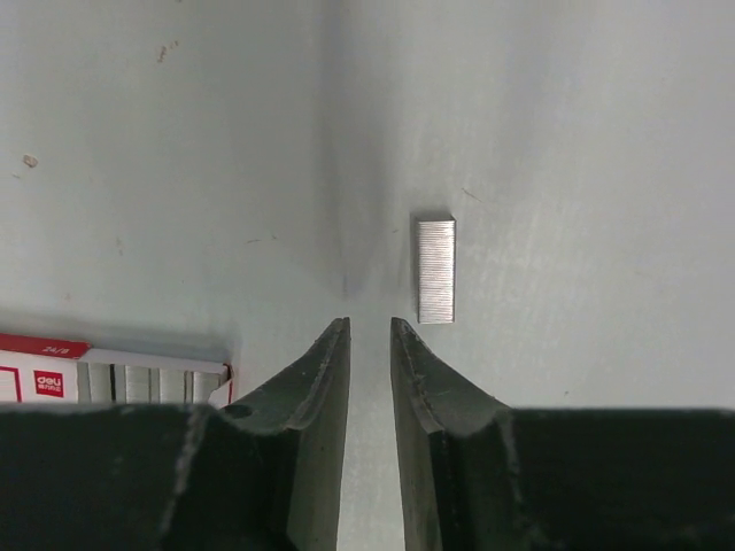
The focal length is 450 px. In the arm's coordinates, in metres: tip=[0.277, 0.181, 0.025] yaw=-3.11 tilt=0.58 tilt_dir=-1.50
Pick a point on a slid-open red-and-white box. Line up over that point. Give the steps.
Slid-open red-and-white box: pixel (41, 370)
Going straight down, the gripper lands at: (370, 316)
Gap right in the picture ≈ -0.116 m
Gap up in the picture ≈ -0.015 m
Picture right, in the arm's axes = (cos(yaw), sin(yaw)) = (cos(-3.11), sin(-3.11)) = (-1.000, -0.032)
Picture up, in the arm's axes = (-sin(yaw), cos(yaw)) = (0.032, -1.000)
Move = gap right × picture right + gap up × picture up = -0.116 × (-1.000, -0.032) + (-0.015) × (0.032, -1.000) = (0.116, 0.019) m
Target = tip + move = (0.277, 0.181) + (0.116, 0.019) = (0.393, 0.200) m
Distance to move = √(0.116² + 0.019²) = 0.118 m
Already lined up (within 0.02 m)? 0.118 ≥ 0.02, so no
